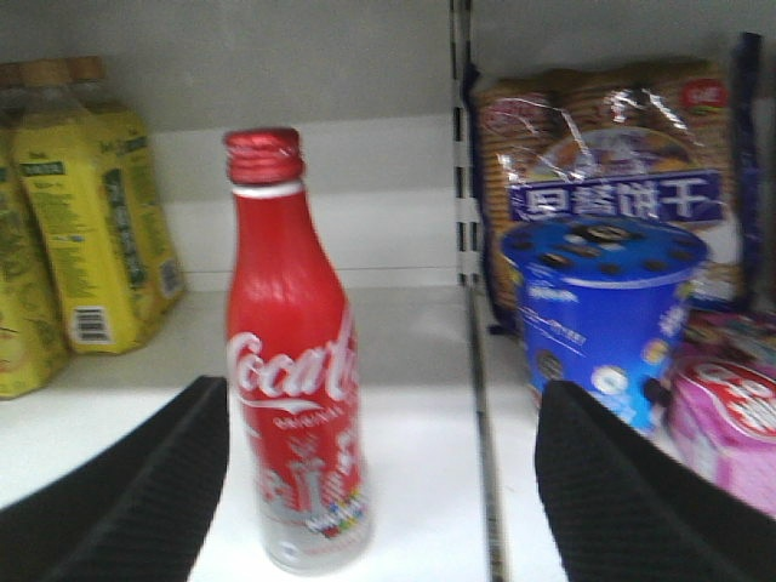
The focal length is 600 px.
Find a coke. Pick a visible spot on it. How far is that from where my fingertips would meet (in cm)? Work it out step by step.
Where the fingertips would meet: pixel (388, 422), depth ≈ 12.0 cm
Coke: pixel (292, 351), depth ≈ 22.5 cm
Ahead = object depth − fingertip depth = 22.5 − 12.0 = 10.5 cm
Right of the fingertips ≈ -3.6 cm
Down from the fingertips ≈ -0.1 cm
Total distance = √(ahead² + right² + down²) = √(10.5² + (-3.6)² + (-0.1)²) = 11.1 cm
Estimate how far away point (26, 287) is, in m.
0.421
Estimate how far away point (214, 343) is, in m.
0.477
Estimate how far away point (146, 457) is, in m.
0.085
